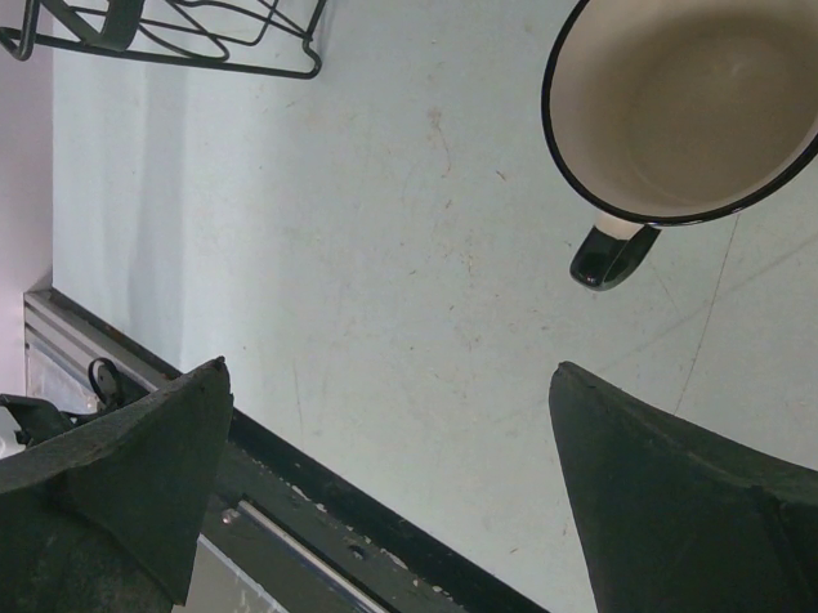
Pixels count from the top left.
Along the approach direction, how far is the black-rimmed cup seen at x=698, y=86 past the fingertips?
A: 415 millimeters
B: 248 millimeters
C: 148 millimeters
C
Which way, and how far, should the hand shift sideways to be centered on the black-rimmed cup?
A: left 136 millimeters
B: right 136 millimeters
B
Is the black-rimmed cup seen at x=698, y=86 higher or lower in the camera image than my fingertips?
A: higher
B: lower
A
